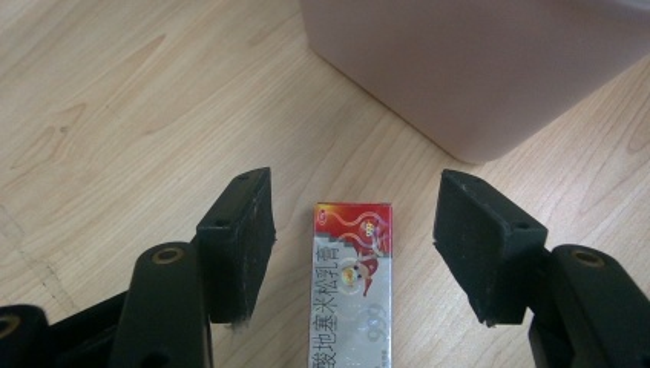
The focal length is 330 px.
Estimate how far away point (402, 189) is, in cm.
19.3
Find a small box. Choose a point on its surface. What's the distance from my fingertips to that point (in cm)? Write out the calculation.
Where the fingertips would meet: pixel (355, 203), depth ≈ 11.2 cm
Small box: pixel (350, 318), depth ≈ 15.5 cm
Forward = object depth - fingertip depth = 15.5 - 11.2 = 4.3 cm
Right of the fingertips ≈ 0.2 cm
Down from the fingertips ≈ 5.6 cm
Total distance = √(forward² + right² + down²) = √(4.3² + 0.2² + 5.6²) = 7.1 cm
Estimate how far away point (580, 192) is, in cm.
18.5
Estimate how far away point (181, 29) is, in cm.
23.4
